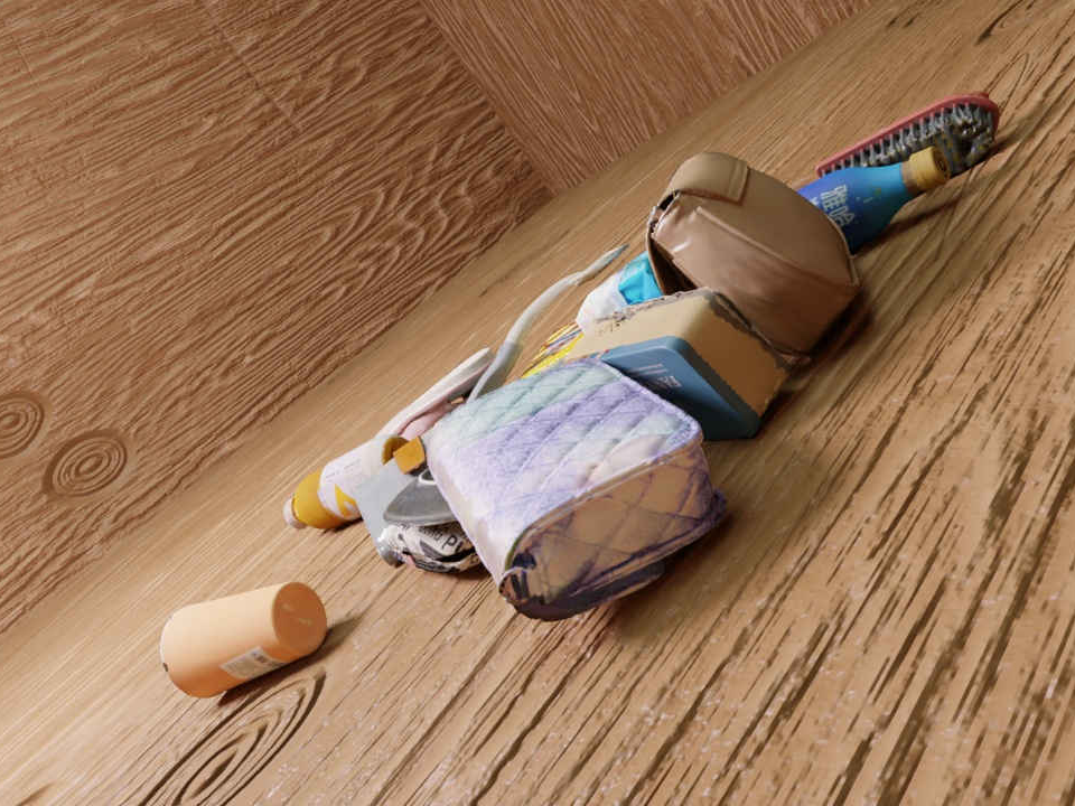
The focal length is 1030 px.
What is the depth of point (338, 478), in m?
1.071
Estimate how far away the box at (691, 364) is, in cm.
68.4
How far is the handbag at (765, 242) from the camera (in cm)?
73.1
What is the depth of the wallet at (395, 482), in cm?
89.7
